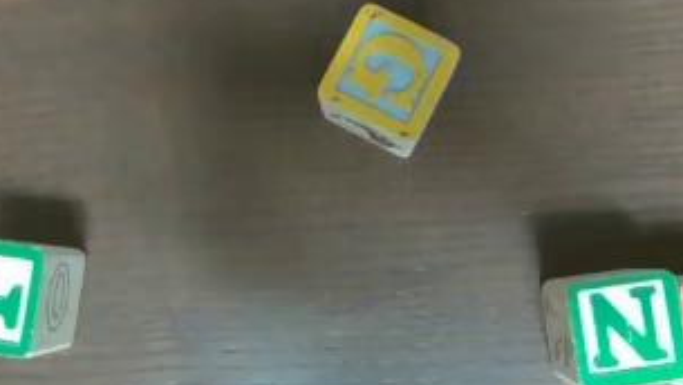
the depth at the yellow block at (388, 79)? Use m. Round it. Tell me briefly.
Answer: The yellow block at (388, 79) is at a depth of 0.20 meters.
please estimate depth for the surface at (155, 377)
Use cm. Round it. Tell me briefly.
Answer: The distance from the camera to the surface at (155, 377) is 22 centimeters.
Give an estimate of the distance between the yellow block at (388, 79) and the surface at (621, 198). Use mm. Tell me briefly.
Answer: The distance from the yellow block at (388, 79) to the surface at (621, 198) is 84 millimeters.
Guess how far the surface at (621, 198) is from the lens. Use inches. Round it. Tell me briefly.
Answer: Along the camera's viewing axis, the surface at (621, 198) is 9 inches out.
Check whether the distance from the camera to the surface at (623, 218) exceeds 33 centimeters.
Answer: No
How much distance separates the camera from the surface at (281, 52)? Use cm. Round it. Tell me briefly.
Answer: Along the camera's viewing axis, the surface at (281, 52) is 23 centimeters out.
